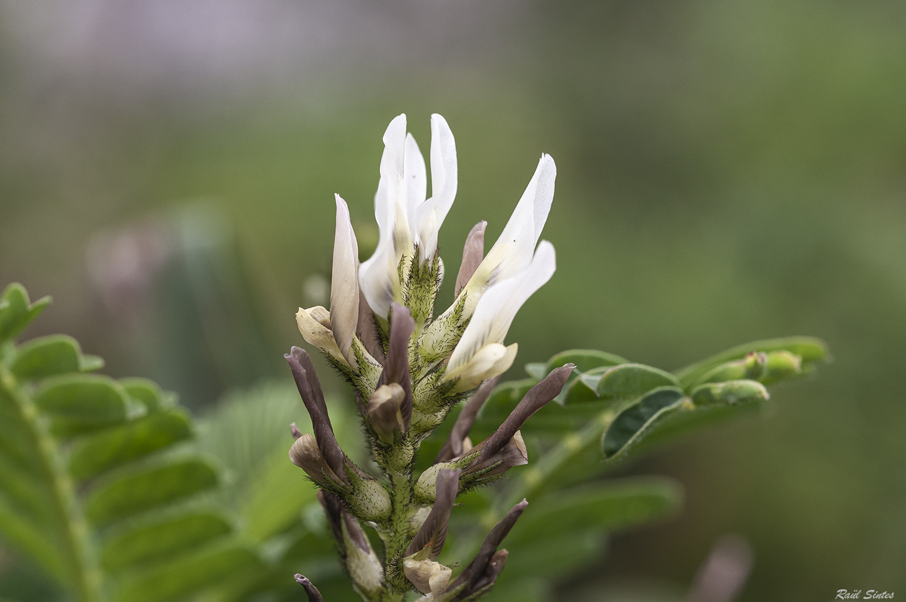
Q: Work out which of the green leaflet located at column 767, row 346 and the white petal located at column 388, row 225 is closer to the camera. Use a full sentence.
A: Checking the green leaflet located at column 767, row 346 against the white petal located at column 388, row 225, the one with less depth is the white petal.
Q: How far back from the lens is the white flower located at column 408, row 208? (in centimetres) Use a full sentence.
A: In this image, the depth of the white flower located at column 408, row 208 is roughly 6.9 centimetres.
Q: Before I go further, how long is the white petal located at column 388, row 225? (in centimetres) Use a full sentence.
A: The object referred to as the white petal located at column 388, row 225 is roughly 1.4 centimetres long.
